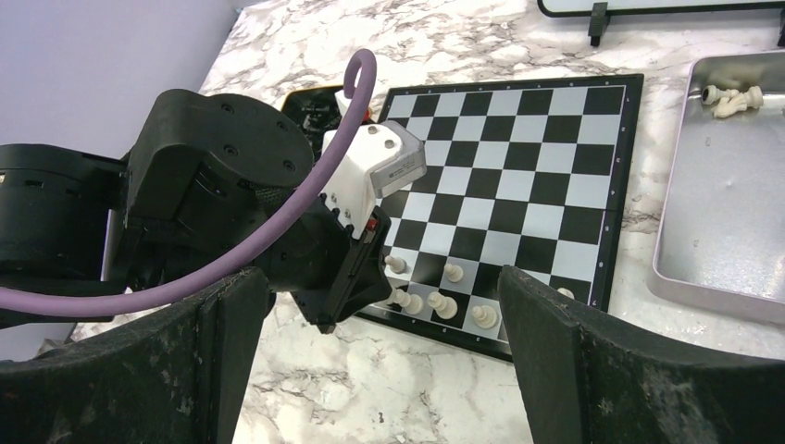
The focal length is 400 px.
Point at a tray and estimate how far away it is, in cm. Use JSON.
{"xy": [731, 213], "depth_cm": 30.7}
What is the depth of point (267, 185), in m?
0.174
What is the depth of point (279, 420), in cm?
42.0
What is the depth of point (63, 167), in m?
0.191
